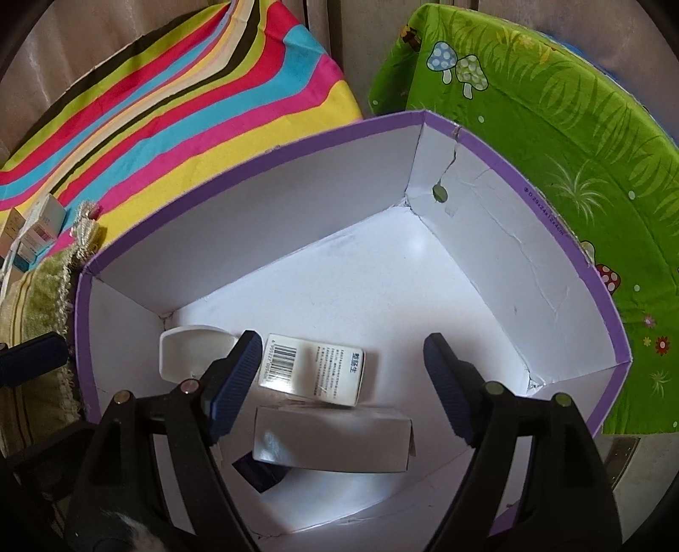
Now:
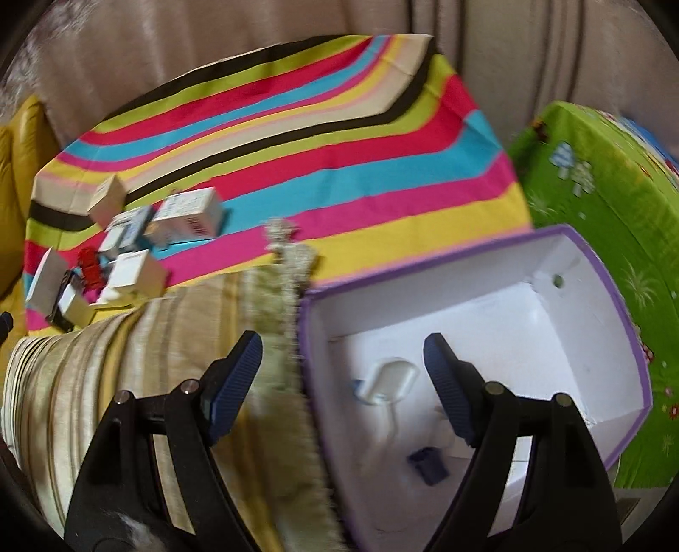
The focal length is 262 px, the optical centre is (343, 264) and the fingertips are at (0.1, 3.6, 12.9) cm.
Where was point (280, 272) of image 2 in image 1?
[65, 253]
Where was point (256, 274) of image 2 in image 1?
[46, 260]
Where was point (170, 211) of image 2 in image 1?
[26, 227]
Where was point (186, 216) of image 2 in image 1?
[31, 227]
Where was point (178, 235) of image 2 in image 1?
[38, 246]
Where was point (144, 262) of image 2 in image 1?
[9, 279]
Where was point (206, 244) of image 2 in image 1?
[52, 247]
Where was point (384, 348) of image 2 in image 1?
[209, 318]
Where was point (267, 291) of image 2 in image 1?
[48, 274]
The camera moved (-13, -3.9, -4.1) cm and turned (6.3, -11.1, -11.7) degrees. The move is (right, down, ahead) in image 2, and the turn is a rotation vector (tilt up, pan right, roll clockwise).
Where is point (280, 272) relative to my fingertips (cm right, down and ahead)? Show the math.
Match in image 1: (65, 253)
Lens distortion: too large to triangulate
Depth by eye ~ 18.8 cm
Right of the camera ~ -4.7 cm
Down from the camera ~ 0.6 cm
From the fingertips = (right, down, depth) - fingertips = (-4.7, 0.6, 18.8) - (0.1, 3.6, 12.9) = (-4.8, -3.0, 5.9) cm
Between the fingers? no
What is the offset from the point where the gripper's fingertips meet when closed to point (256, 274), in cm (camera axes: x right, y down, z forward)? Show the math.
Match in image 1: (46, 260)
Lens distortion: too large to triangulate
Depth by eye ~ 17.5 cm
Right of the camera ~ -6.1 cm
Down from the camera ~ 0.7 cm
From the fingertips = (right, down, depth) - fingertips = (-6.1, 0.7, 17.5) - (0.1, 3.6, 12.9) = (-6.2, -2.9, 4.6) cm
Between the fingers? no
